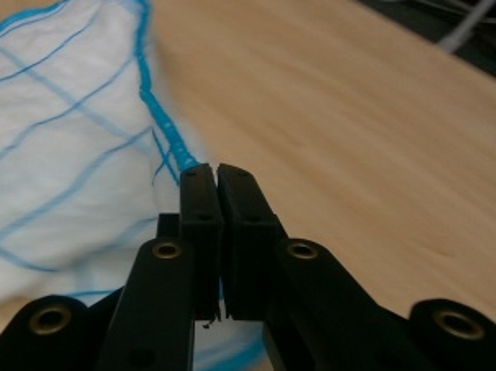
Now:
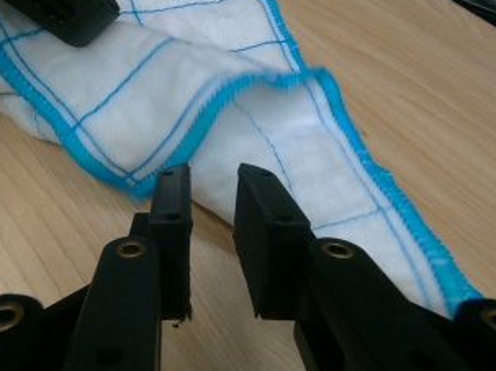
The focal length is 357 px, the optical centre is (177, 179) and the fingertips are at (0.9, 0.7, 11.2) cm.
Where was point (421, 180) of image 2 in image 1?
[351, 183]
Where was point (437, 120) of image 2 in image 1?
[367, 127]
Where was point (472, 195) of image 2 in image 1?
[398, 193]
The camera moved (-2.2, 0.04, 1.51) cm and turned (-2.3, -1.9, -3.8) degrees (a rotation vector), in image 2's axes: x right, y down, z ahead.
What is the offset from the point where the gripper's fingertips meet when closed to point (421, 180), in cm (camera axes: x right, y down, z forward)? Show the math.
Same point in image 1: (351, 183)
Lens distortion: small
Without the rotation = (351, 183) rotated by (2.3, 1.9, 3.8) degrees = (366, 181)
Disparity in x = 366 − 421 = -55 px
Pixels from centre = 366 − 177 = 189 px
Depth = (focal length × move right − pixels from centre × move ahead) ÷ disparity = (357 × (-2.2) − 189 × 1.51) ÷ (-55) = (-785.4 − 285.39) ÷ (-55) = -1070.79 ÷ (-55) = 19.5 cm
Right of the camera = (x − centre x) × depth ÷ focal length = (421 − 177) × 19.5 ÷ 357 = 13.3 cm
Down from the camera = (y − centre y) × depth ÷ focal length = (180 − 179) × 19.5 ÷ 357 = 0.1 cm
Offset = (right, down, depth) − fingertips = (13.3, 0.1, 19.5) − (0.9, 0.7, 11.2) = (12.4, -0.6, 8.3) cm
If I closed now, would that point be between the fingertips? no
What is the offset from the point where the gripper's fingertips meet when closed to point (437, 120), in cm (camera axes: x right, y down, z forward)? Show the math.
Same point in image 1: (367, 127)
Lens distortion: small
Without the rotation = (367, 127) rotated by (2.3, 1.9, 3.8) degrees = (387, 125)
Disparity in x = 387 − 437 = -50 px
Pixels from centre = 387 − 177 = 210 px
Depth = (focal length × move right − pixels from centre × move ahead) ÷ disparity = (357 × (-2.2) − 210 × 1.51) ÷ (-50) = (-785.4 − 317.1) ÷ (-50) = -1102.5 ÷ (-50) = 22.1 cm
Right of the camera ≈ 16.3 cm
Down from the camera ≈ -3.7 cm
Offset = (right, down, depth) − fingertips = (16.3, -3.7, 22.1) − (0.9, 0.7, 11.2) = (15.4, -4.4, 10.9) cm
If I closed now, would that point be between the fingertips? no
